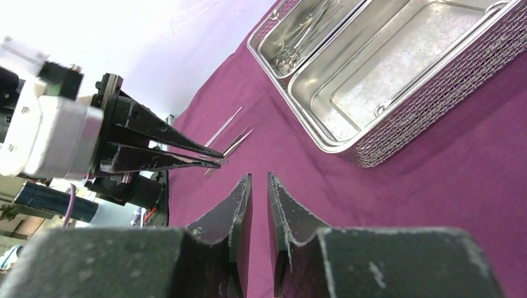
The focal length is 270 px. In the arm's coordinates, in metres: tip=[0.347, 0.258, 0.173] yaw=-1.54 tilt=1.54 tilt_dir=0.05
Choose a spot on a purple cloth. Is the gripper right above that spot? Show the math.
Purple cloth: at (449, 183)
Spot straight below the gripper: (371, 248)
Offset right in the image ≈ 0.080 m
Offset up in the image ≈ 0.038 m
Image right, in the arm's axes = (cos(yaw), sin(yaw)) = (cos(-1.54), sin(-1.54)) = (0.031, -1.000)
Image up, in the arm's axes = (-sin(yaw), cos(yaw)) = (1.000, 0.031)
Move = offset right × image right + offset up × image up = 0.080 × (0.031, -1.000) + 0.038 × (1.000, 0.031) = (0.040, -0.079) m
Goal = tip + move = (0.347, 0.258) + (0.040, -0.079) = (0.387, 0.179) m
Distance to move = √(0.040² + (-0.079)²) = 0.089 m
Lined up (within 0.02 m)? 0.089 ≥ 0.02, so no
